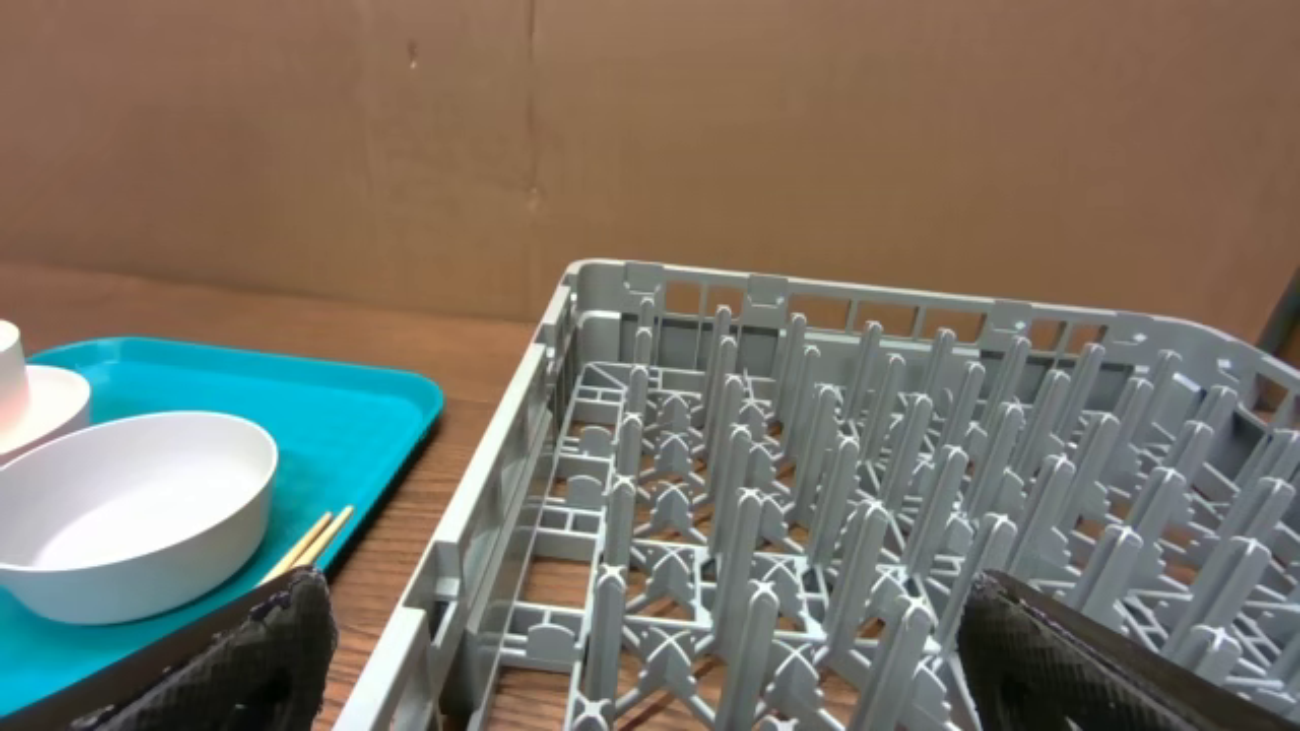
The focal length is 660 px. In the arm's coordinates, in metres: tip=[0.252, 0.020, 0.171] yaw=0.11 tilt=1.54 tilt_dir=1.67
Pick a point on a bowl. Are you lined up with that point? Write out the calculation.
Bowl: at (133, 498)
Spot straight below the gripper: below the image
Error right in the image ≈ -0.257 m
Error up in the image ≈ 0.207 m
Image right, in the arm's axes = (cos(yaw), sin(yaw)) = (cos(0.11), sin(0.11)) = (0.994, 0.110)
Image up, in the arm's axes = (-sin(yaw), cos(yaw)) = (-0.110, 0.994)
Move = error right · image right + error up · image up = -0.257 · (0.994, 0.110) + 0.207 · (-0.110, 0.994) = (-0.278, 0.177) m
Target = tip + move = (0.252, 0.020) + (-0.278, 0.177) = (-0.026, 0.197) m
Length of the move = √((-0.278)² + 0.177²) = 0.330 m
Lined up (within 0.02 m)? 0.330 ≥ 0.02, so no
